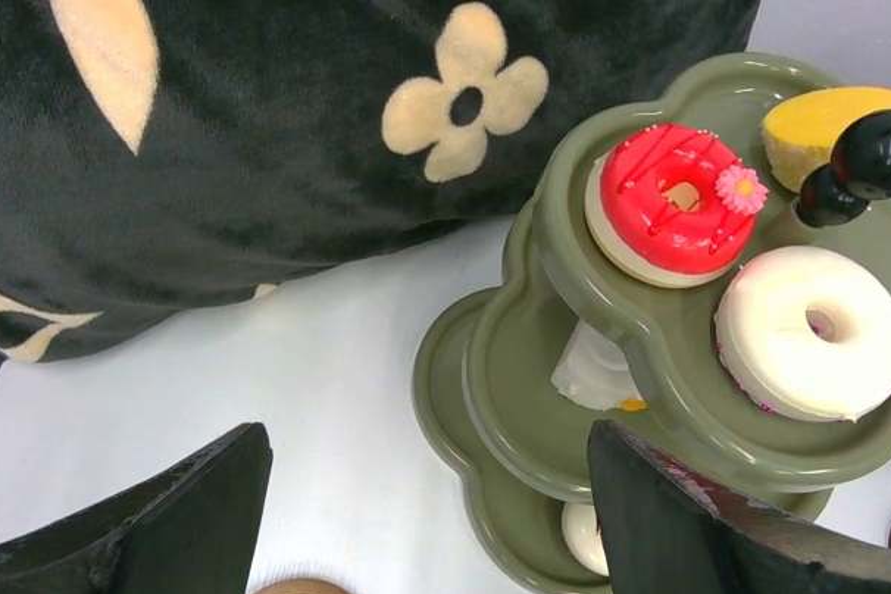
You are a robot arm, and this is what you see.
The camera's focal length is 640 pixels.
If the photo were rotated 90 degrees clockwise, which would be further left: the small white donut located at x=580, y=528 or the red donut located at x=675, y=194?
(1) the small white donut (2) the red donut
(1)
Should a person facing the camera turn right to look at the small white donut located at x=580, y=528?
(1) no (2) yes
(1)
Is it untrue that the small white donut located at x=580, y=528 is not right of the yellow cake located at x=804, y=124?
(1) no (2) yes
(1)
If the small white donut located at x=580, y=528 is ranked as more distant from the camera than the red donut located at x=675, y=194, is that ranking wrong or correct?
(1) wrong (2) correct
(2)
